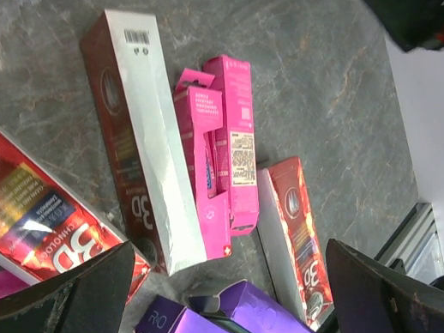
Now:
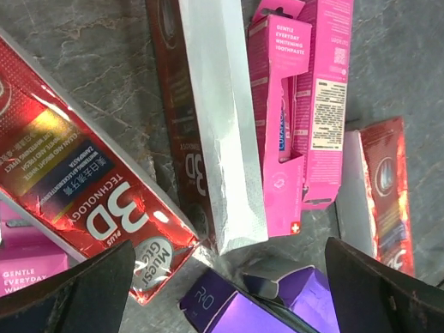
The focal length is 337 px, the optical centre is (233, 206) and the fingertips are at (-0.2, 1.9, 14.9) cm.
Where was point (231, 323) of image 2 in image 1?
out of view
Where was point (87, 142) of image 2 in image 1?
[51, 192]
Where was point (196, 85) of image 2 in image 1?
[139, 141]
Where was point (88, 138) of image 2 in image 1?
[53, 189]
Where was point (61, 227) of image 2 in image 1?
[31, 265]
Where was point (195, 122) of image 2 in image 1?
[139, 170]
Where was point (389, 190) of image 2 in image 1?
[297, 213]
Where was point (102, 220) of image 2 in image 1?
[66, 258]
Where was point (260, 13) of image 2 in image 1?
[181, 84]
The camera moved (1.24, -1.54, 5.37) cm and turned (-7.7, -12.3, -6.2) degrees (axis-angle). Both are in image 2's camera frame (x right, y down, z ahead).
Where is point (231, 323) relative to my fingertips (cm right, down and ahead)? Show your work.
Match in image 1: out of view, so can't triangulate
Depth ≈ 23.2 cm
Right of the camera = (x − centre x) × depth ÷ focal length = (231 − 233) × 23.2 ÷ 337 = -0.1 cm
Down from the camera = (y − centre y) × depth ÷ focal length = (323 − 206) × 23.2 ÷ 337 = 8.1 cm
From the fingertips = (right, down, depth) − fingertips = (-0.1, 8.1, 23.2) − (-0.2, 1.9, 14.9) = (0.1, 6.2, 8.3) cm
Is that point where the fingertips would close? no
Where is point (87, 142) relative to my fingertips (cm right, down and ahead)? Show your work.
Match in image 1: (51, 192)
Lens distortion: small
With the camera's turn undone = (51, 192) rotated by (7.7, 12.3, 6.2) degrees = (138, 135)
Disparity in x = 138 − 87 = 51 px
Pixels from centre = 138 − 233 = -95 px
Depth = (focal length × move right − pixels from centre × move ahead) ÷ disparity = (337 × 1.24 − (-95) × 5.37) ÷ 51 = (417.88 − (-510.15)) ÷ 51 = 928.03 ÷ 51 = 18.2 cm
Right of the camera = (x − centre x) × depth ÷ focal length = (87 − 233) × 18.2 ÷ 337 = -7.9 cm
Down from the camera = (y − centre y) × depth ÷ focal length = (142 − 206) × 18.2 ÷ 337 = -3.5 cm
From the fingertips = (right, down, depth) − fingertips = (-7.9, -3.5, 18.2) − (-0.2, 1.9, 14.9) = (-7.7, -5.4, 3.3) cm
Is that point where the fingertips would close? no
